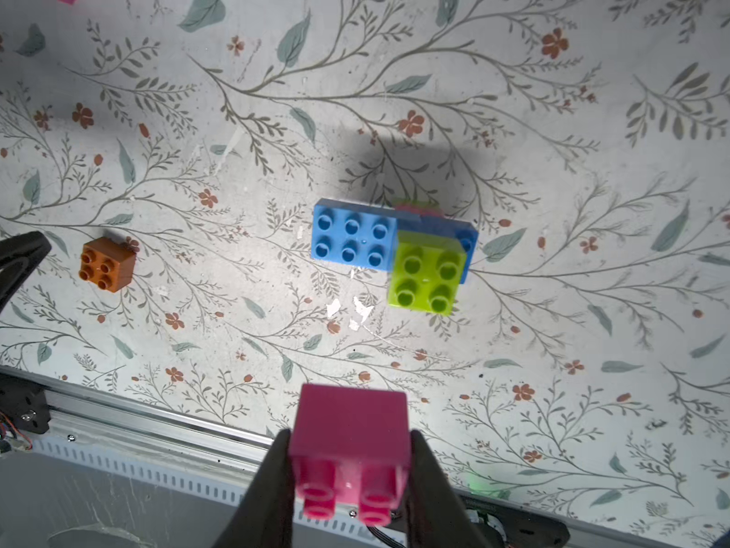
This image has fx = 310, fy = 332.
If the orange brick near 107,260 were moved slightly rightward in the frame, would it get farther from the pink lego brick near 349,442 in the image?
no
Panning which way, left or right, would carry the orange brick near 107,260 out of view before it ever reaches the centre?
right
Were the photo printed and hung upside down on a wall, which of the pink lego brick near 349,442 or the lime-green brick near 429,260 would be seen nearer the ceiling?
the pink lego brick
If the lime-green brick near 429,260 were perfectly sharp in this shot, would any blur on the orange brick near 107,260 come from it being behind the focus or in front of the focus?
behind the focus
